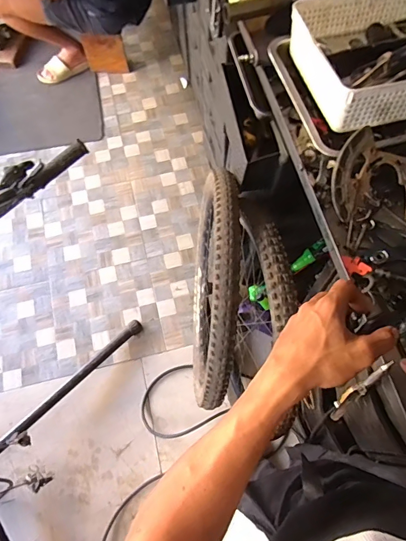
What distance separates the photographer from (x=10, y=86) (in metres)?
1.985

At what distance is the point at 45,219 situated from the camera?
5.541 feet

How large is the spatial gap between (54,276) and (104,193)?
43.6 centimetres

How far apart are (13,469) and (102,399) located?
363 millimetres

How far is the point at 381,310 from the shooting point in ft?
1.953

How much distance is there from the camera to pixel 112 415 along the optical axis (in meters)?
1.366

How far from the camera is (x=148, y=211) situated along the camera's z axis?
171.7 cm

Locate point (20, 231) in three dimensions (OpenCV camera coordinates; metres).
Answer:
(-0.771, -0.164, 1.669)

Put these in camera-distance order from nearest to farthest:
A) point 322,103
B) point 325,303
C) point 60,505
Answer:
point 325,303 < point 322,103 < point 60,505

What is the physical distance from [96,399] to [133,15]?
161.9 centimetres

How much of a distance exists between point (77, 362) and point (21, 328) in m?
0.261

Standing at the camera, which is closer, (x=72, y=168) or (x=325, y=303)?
(x=325, y=303)

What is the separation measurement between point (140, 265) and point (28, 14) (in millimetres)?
1139

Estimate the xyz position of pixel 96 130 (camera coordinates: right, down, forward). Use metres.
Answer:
(-0.503, -0.666, 1.884)

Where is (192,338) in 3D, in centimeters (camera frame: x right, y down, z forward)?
(-3.8, 25.4, 143.3)

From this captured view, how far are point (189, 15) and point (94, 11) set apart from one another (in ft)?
1.400

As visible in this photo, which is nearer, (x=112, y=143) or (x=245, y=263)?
(x=245, y=263)

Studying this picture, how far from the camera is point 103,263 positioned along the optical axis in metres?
1.600

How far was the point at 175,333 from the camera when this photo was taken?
57.85 inches

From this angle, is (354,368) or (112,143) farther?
(112,143)

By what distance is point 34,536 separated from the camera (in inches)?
47.64

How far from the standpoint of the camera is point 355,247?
0.645 m

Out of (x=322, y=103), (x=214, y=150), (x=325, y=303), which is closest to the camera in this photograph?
(x=325, y=303)
